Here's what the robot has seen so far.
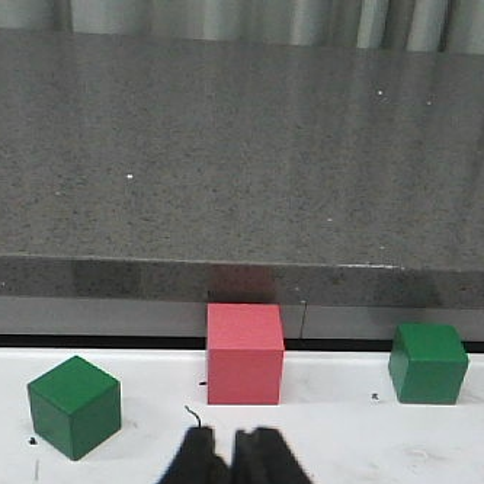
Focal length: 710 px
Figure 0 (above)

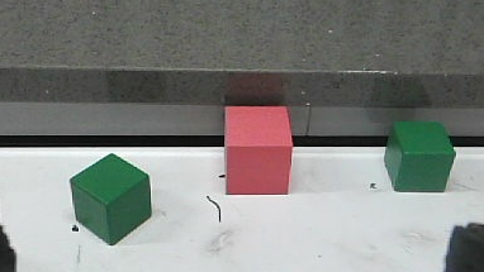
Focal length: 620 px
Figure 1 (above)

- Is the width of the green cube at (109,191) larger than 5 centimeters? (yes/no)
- Yes
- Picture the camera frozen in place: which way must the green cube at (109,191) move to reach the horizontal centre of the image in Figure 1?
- Right
